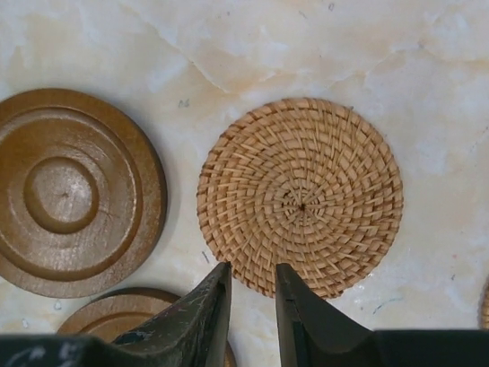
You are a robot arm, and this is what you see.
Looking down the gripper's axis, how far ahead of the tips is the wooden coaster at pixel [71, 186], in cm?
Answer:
5.3 cm.
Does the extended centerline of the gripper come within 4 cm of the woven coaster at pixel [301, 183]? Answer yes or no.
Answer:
yes
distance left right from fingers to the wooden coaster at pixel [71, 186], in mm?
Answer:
About 98 mm left.
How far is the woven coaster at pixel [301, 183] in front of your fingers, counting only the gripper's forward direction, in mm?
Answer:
51 mm forward.
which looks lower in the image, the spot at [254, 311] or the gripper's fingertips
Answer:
In the image, the spot at [254, 311] appears lower than the gripper's fingertips.
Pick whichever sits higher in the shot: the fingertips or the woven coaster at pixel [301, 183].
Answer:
The woven coaster at pixel [301, 183] is higher in the shot.
